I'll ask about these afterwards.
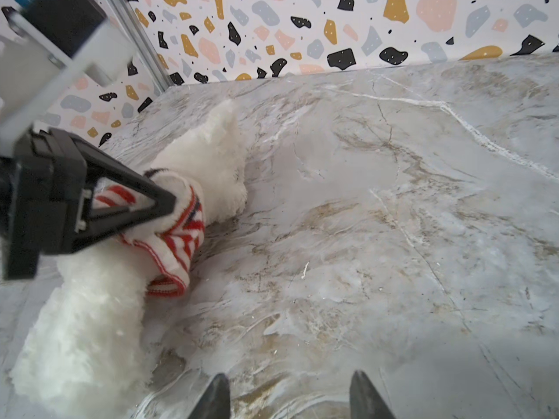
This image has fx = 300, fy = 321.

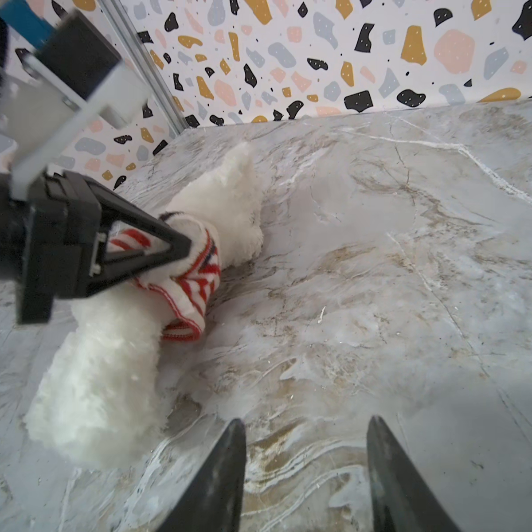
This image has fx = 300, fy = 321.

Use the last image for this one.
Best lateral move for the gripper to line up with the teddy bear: left.
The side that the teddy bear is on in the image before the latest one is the left.
